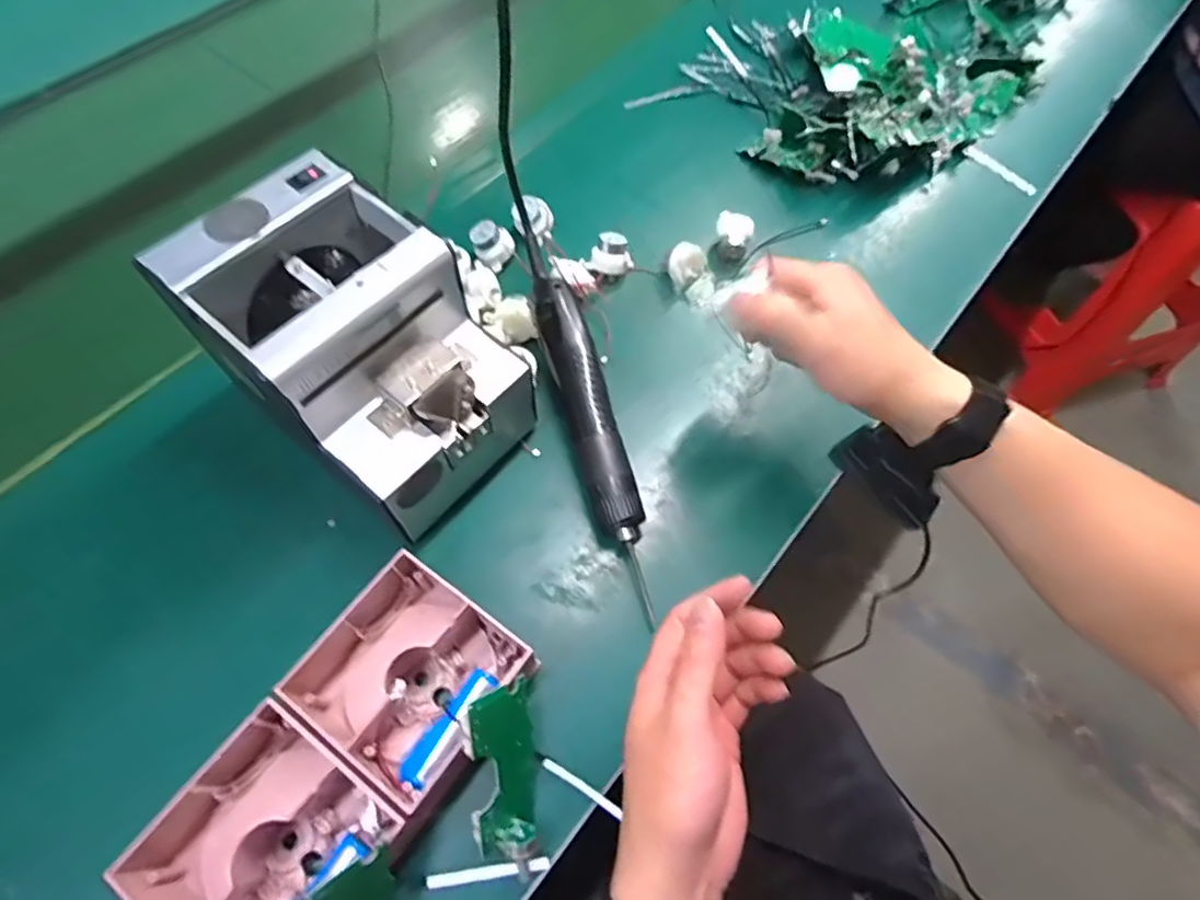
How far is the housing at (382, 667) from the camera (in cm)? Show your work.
Edges: (476, 603), (338, 755)
Actual span parallel to the image plane ≈ 11.9 cm
Span in the image = sqrt((476 - 338)^2 + (755 - 603)^2) = 205 px
Focal length ≈ 630 px
Distance from the camera = focal length * actual span / span in the image = 630 * 11.9 / 205 = 36.6 cm
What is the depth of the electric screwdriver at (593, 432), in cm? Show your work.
Edges: (547, 277), (653, 632)
Actual span parallel to the image plane ≈ 26.3 cm
Span in the image = sqrt((653 - 547)^2 + (632 - 277)^2) = 370 px
Distance from the camera = focal length * actual span / span in the image = 630 * 26.3 / 370 = 44.8 cm
